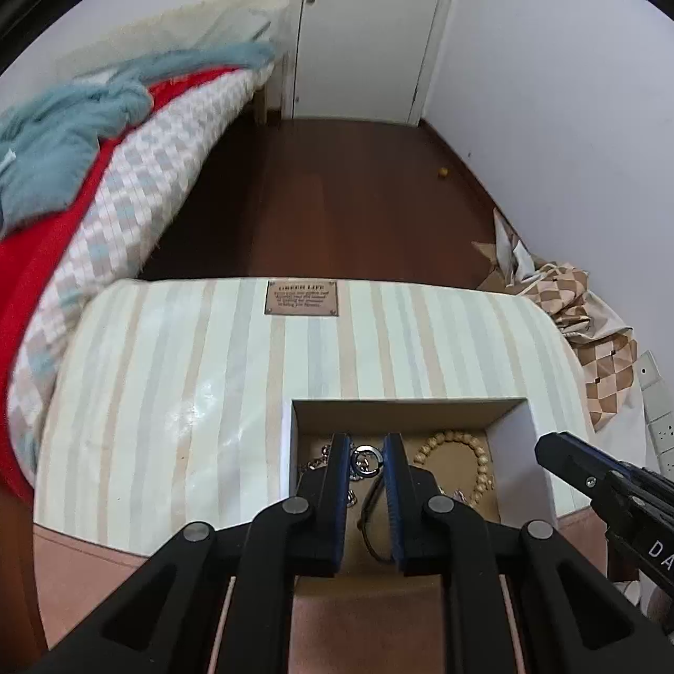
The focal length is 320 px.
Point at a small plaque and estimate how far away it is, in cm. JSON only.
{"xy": [302, 298], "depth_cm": 32.5}
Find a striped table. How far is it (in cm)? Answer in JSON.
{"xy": [177, 369], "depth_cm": 26.5}
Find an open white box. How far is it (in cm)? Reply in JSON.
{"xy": [520, 448], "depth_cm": 22.7}
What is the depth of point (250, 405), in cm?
26.2
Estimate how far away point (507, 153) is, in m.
1.068
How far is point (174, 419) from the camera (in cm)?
24.3
